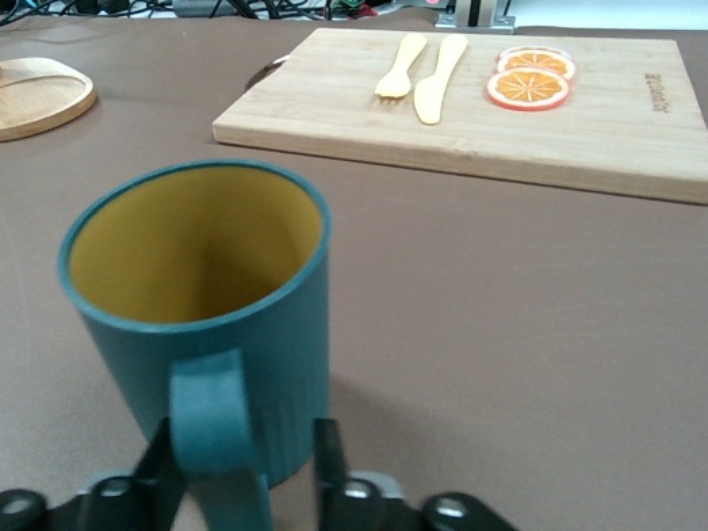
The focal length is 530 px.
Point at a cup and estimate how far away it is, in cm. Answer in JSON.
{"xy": [192, 270], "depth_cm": 20.8}
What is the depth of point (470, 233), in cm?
29.8
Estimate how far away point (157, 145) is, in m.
0.421
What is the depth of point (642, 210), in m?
0.300
